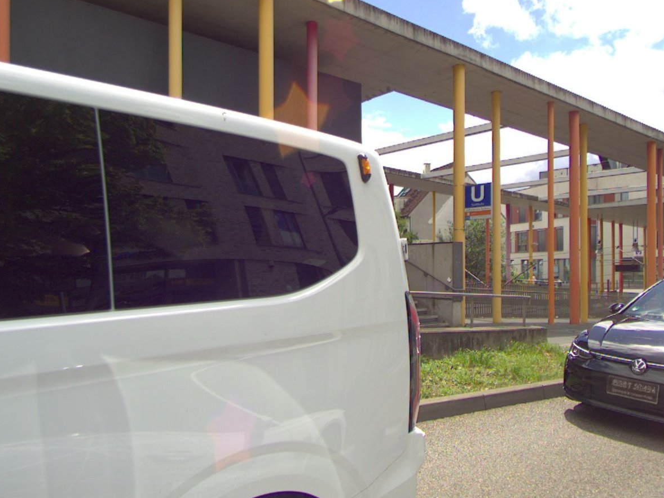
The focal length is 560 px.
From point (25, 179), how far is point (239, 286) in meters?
0.64

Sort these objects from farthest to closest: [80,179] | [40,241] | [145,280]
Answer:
1. [145,280]
2. [80,179]
3. [40,241]

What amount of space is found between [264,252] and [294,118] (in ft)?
1.65

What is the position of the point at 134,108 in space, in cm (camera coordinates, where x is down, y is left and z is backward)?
(-38, 56, -154)

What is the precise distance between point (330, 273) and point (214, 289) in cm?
46

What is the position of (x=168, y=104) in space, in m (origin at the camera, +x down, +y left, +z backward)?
(-0.36, 0.43, -1.44)

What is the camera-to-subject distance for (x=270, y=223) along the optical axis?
185 centimetres

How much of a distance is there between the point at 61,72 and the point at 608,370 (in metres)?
5.49

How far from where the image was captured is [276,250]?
1751 mm

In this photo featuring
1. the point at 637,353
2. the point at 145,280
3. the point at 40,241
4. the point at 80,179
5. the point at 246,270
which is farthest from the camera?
the point at 637,353

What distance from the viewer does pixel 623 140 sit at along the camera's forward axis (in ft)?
72.9

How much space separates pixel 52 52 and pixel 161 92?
28cm

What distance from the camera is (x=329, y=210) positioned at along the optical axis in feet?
6.73

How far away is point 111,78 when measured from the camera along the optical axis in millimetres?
1344

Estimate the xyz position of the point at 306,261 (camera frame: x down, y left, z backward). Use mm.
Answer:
(43, 96, -1959)

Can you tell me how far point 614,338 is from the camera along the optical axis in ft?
17.6

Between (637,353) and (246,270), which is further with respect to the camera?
(637,353)

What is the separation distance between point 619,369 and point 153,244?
490cm

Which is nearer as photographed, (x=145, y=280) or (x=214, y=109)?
(x=145, y=280)

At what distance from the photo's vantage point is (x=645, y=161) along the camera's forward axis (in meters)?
21.7

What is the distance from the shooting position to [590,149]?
2362 cm

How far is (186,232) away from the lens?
1.54 m
